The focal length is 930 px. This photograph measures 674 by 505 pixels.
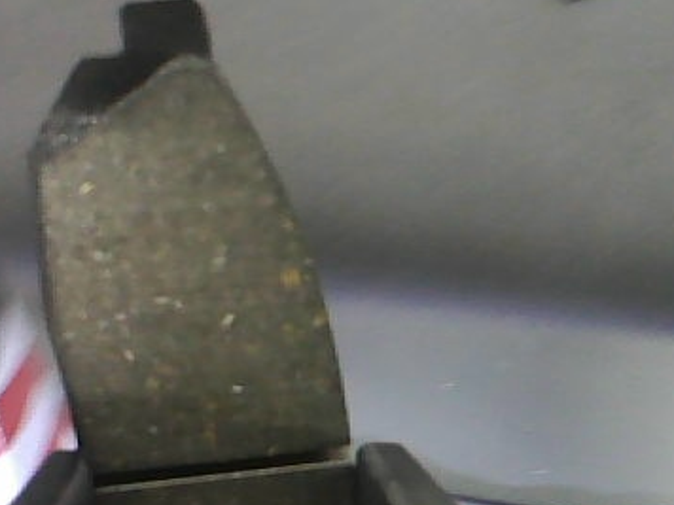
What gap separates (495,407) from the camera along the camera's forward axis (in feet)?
4.18

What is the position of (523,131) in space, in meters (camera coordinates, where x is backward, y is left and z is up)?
(-0.502, -0.095, 0.062)

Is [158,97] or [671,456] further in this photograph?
[671,456]

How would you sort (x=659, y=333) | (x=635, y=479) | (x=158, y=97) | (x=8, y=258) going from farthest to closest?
(x=635, y=479)
(x=659, y=333)
(x=8, y=258)
(x=158, y=97)

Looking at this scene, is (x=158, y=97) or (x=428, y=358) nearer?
(x=158, y=97)

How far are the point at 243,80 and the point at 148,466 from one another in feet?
1.29

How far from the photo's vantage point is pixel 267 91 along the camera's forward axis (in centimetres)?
48.9

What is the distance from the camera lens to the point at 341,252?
0.46 meters

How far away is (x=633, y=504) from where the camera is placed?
1.27m

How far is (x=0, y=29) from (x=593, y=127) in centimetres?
31.5

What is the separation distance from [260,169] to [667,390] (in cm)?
136.8

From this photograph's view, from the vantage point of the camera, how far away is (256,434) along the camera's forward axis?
0.12 metres

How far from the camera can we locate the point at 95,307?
113 millimetres

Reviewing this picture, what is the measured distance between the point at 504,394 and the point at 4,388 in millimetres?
774

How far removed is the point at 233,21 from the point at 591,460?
0.92m

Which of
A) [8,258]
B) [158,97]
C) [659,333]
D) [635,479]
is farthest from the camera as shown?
[635,479]

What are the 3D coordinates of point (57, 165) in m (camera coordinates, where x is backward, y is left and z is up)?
(-0.112, 0.034, 0.011)

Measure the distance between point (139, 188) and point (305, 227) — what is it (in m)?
0.34

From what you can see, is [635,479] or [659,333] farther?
[635,479]

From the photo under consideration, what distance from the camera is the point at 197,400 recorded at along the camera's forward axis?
116 millimetres

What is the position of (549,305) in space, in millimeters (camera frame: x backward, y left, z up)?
(-483, -105, -27)

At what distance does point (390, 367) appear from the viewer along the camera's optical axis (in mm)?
1277

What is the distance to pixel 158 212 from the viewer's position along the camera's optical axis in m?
0.11
